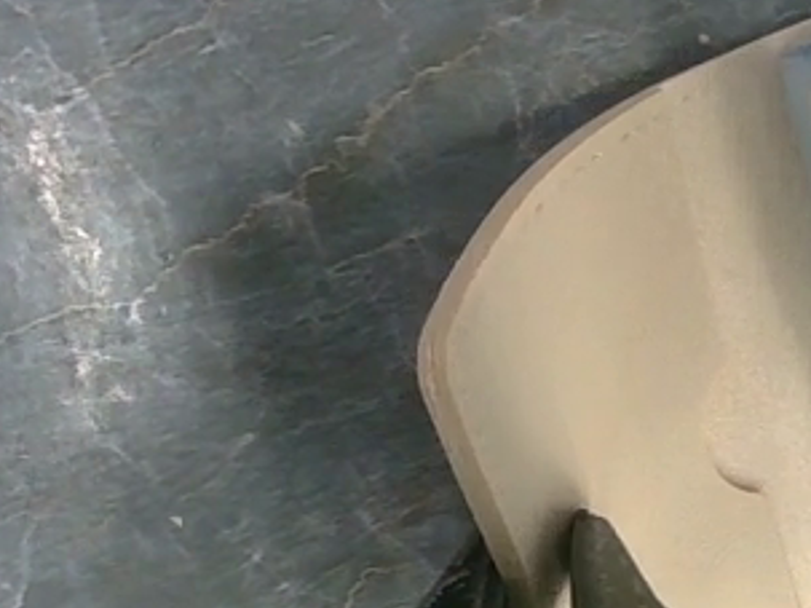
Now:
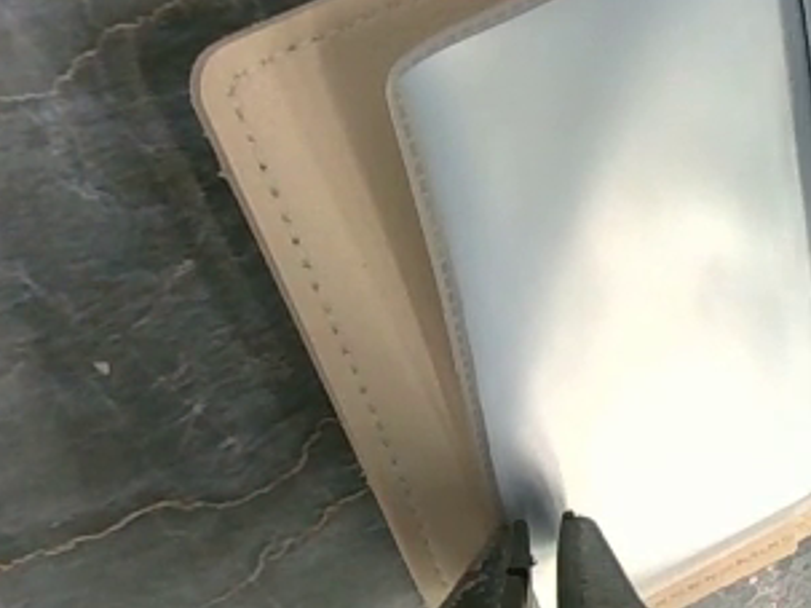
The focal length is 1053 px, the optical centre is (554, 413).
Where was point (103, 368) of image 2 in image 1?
[177, 521]
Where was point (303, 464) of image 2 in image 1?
[349, 607]
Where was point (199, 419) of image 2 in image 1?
[257, 566]
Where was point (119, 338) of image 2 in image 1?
[190, 497]
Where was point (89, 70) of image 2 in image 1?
[170, 283]
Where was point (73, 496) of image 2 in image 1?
out of view
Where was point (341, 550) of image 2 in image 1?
out of view
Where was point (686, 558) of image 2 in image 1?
out of view
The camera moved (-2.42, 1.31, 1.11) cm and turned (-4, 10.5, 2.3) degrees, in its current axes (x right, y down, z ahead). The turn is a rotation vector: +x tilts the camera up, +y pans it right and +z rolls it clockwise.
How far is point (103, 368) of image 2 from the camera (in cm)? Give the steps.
In image 1: (177, 521)
Lens distortion: small
Corrected for the turn = (177, 521) rotated by (4, -10.5, -2.3) degrees = (-52, 474)
Parallax in x = -52 − 103 = -155 px
Pixels from centre = -52 − 554 = -606 px
Depth = (focal length × move right − pixels from centre × move ahead) / parallax = (1053 × (-2.42) − (-606) × 1.11) / (-155) = (-2548.26 − (-672.66)) / (-155) = -1875.6 / (-155) = 12.1 cm
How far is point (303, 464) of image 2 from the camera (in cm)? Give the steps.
In image 1: (349, 607)
Lens distortion: small
Corrected for the turn = (349, 607) rotated by (4, -10.5, -2.3) degrees = (149, 552)
Parallax in x = 149 − 303 = -154 px
Pixels from centre = 149 − 554 = -405 px
Depth = (focal length × move right − pixels from centre × move ahead) / parallax = (1053 × (-2.42) − (-405) × 1.11) / (-154) = (-2548.26 − (-449.55)) / (-154) = -2098.71 / (-154) = 13.6 cm
